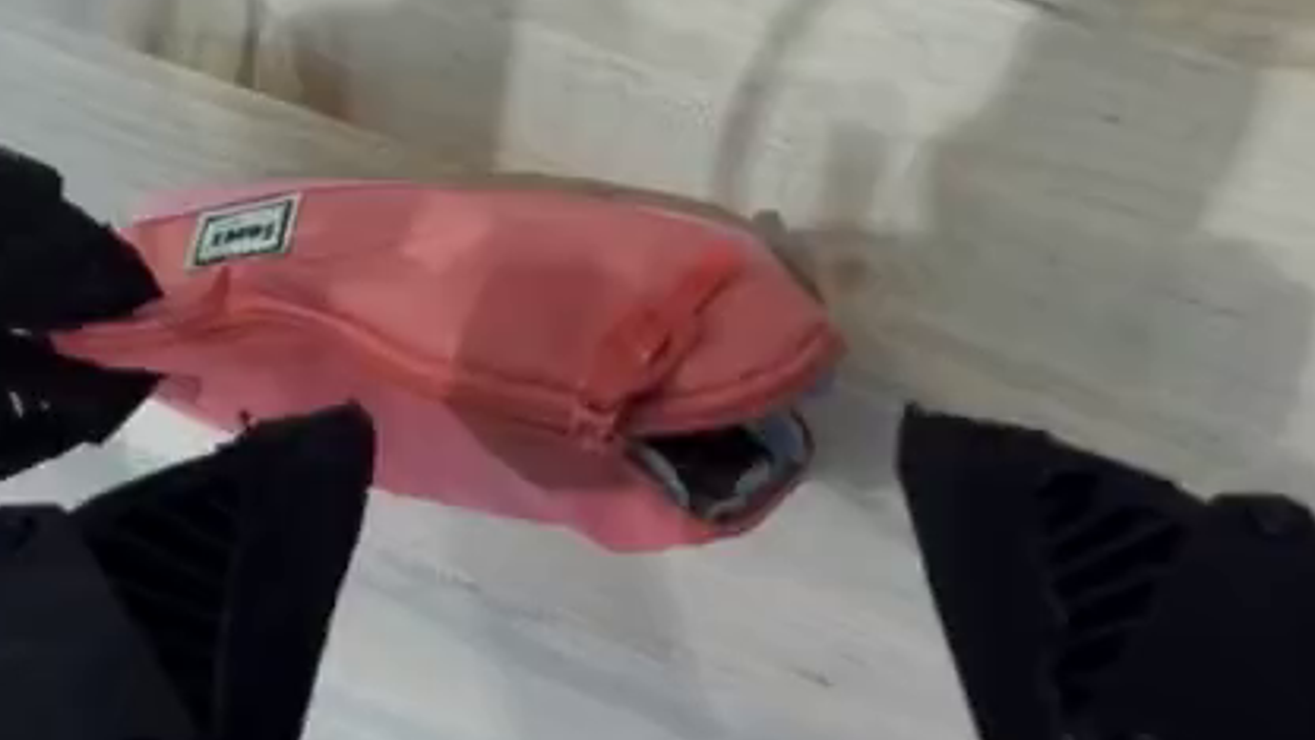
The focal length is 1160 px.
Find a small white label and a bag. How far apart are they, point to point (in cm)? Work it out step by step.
Small white label: at (244, 229), depth: about 33.4 cm
Bag: at (573, 336), depth: about 27.5 cm
Difference across the image: about 10.2 cm
Depth difference = 33.4 - 27.5 = 5.9 cm
Total distance = sqrt(difference across the image^2 + depth difference^2) = sqrt(10.2^2 + 5.9^2) = 11.8 cm
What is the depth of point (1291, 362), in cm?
30.3
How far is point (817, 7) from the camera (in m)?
0.313
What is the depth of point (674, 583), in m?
0.372
